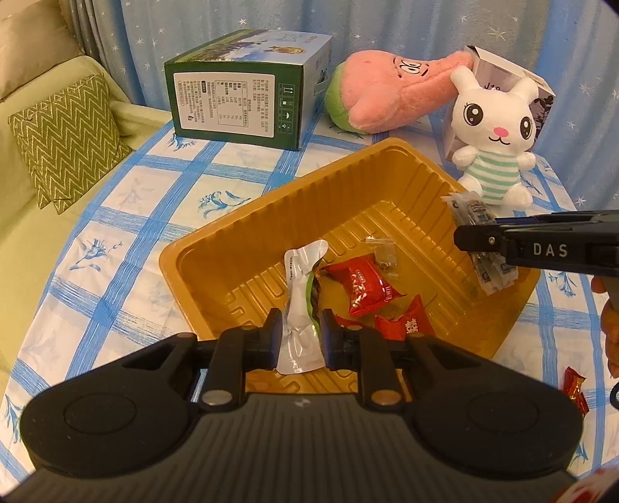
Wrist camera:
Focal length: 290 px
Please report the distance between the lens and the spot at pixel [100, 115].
Approximately 77.2 centimeters.
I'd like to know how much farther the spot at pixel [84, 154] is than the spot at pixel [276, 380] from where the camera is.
Approximately 55.1 centimeters.
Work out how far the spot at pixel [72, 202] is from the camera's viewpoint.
Approximately 76.6 centimeters.
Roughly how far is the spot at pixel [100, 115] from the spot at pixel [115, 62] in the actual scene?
Approximately 29.7 centimeters.
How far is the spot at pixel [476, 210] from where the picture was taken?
Approximately 19.6 centimeters.
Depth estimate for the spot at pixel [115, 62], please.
Approximately 82.7 centimeters.
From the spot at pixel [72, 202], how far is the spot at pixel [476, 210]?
Approximately 110.5 centimeters.
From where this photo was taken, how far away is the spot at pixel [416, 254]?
Approximately 28.8 centimeters.
